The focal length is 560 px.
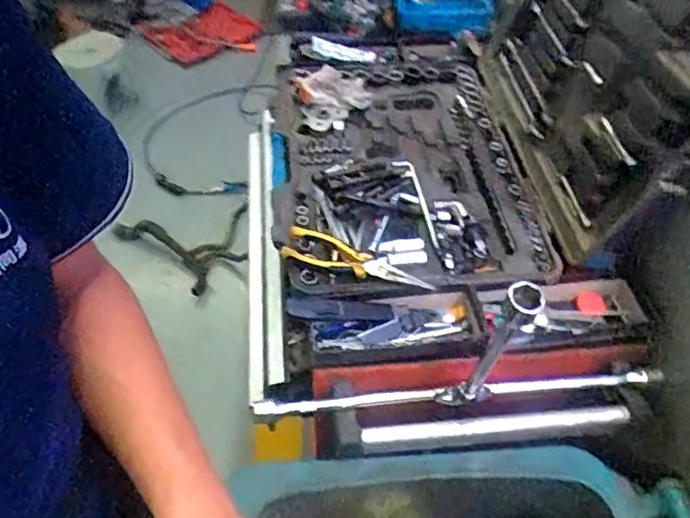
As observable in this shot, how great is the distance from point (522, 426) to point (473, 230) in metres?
0.257

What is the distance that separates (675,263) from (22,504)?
0.689 m

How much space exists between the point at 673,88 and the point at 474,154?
31.0cm

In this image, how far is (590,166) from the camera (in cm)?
74.0

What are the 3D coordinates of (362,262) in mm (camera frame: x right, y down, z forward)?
(22, 4, 693)

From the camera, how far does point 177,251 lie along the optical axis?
1906 millimetres

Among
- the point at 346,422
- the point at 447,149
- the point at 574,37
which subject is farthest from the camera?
the point at 447,149

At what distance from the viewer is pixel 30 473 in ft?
1.336

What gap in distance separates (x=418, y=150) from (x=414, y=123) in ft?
0.257

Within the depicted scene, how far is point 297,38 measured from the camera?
1.058 metres

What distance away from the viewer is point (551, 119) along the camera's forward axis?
0.823 m

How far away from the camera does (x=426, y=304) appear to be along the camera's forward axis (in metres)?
0.702

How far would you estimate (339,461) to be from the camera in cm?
64.2

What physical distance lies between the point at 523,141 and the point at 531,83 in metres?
0.094

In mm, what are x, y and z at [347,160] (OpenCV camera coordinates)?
(4, -147, 837)

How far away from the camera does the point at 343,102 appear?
90.6 cm

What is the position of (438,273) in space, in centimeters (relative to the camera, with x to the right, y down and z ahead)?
(11.8, 1.9, 71.1)

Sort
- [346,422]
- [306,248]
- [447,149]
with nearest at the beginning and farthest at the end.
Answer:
[346,422]
[306,248]
[447,149]

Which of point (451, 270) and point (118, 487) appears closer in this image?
point (118, 487)

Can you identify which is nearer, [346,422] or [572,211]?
[346,422]

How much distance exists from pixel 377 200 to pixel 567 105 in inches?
12.12

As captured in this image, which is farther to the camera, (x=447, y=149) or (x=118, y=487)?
(x=447, y=149)

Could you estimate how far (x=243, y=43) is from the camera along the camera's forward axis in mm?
2491
